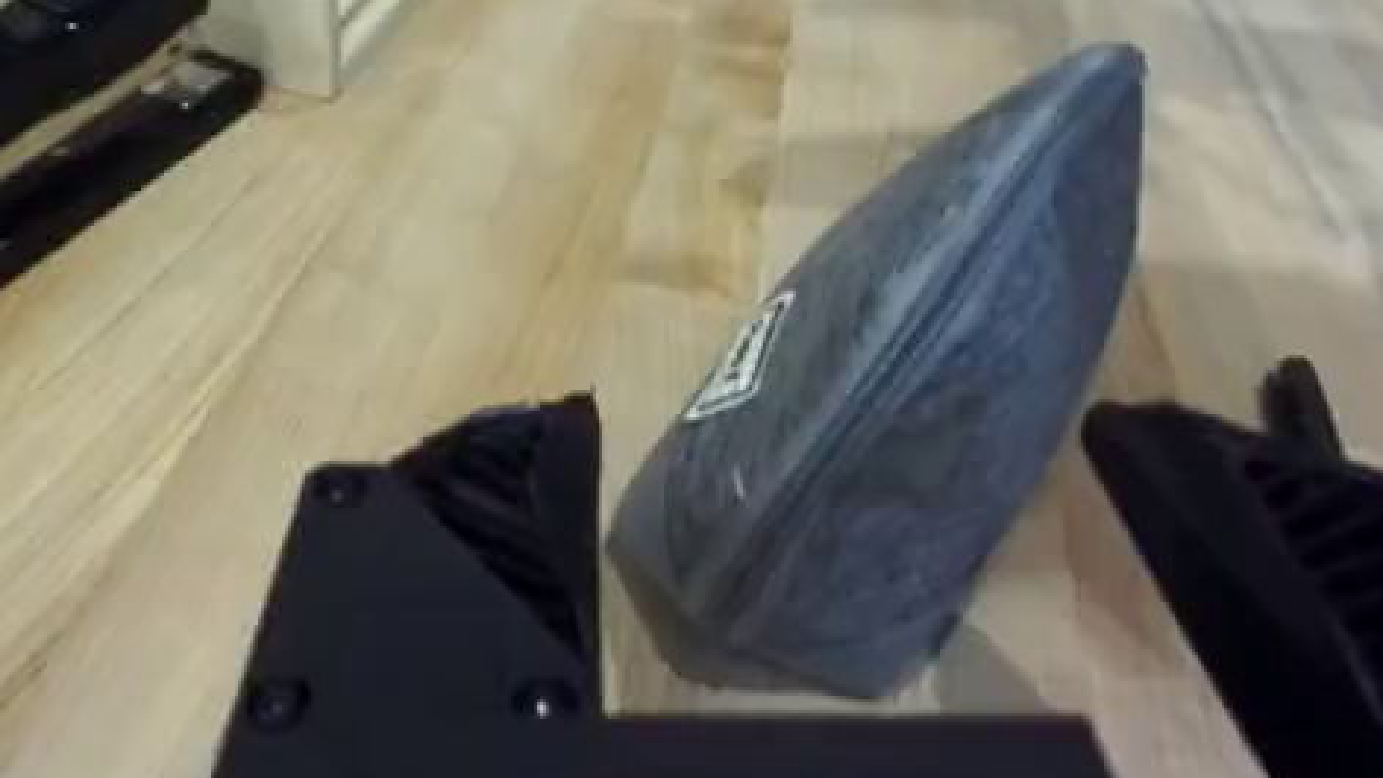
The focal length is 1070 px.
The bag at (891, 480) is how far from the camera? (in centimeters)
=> 20.5 cm.
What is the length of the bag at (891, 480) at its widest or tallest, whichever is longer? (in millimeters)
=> 191 mm, roughly.
